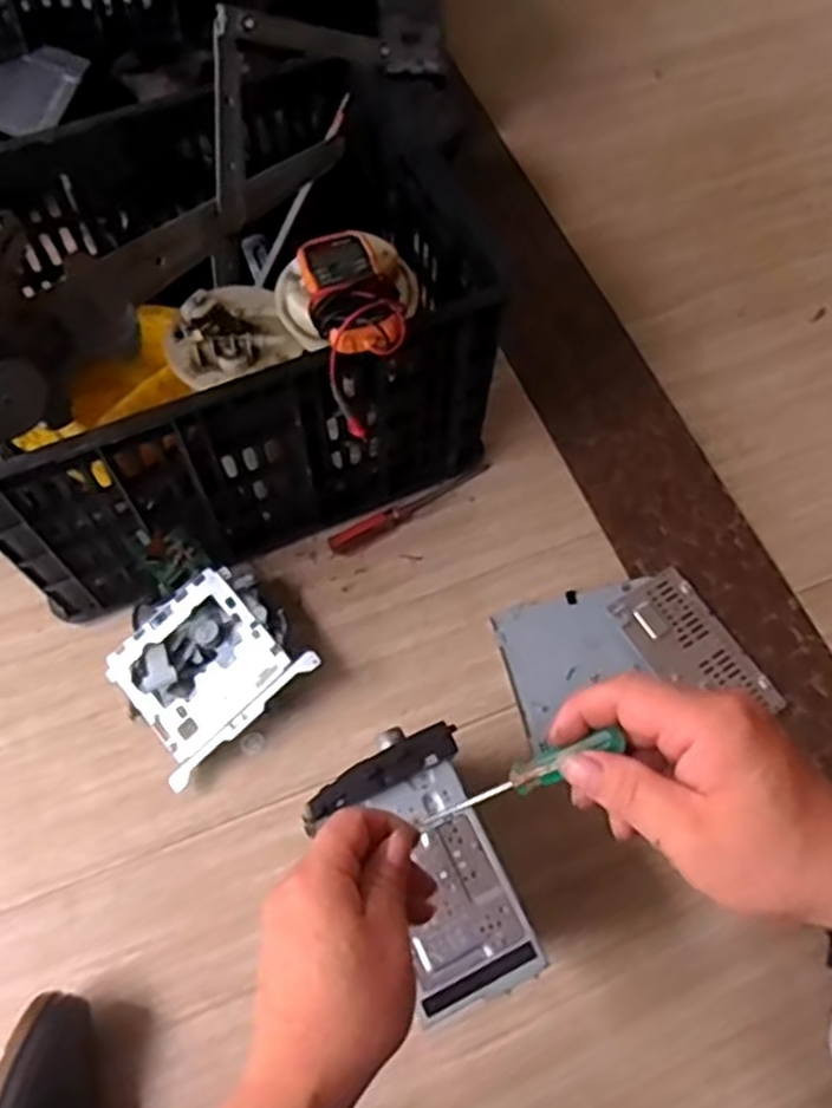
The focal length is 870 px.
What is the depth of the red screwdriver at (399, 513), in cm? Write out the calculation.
Edges: (330, 550), (489, 464)
True size parallel to the image plane ≈ 19.2 cm
Apparent size = √((489 − 330)² + (550 − 464)²) = 181 px
Distance from the camera = focal length × true size / apparent size = 870 × 19.2 / 181 = 92.3 cm
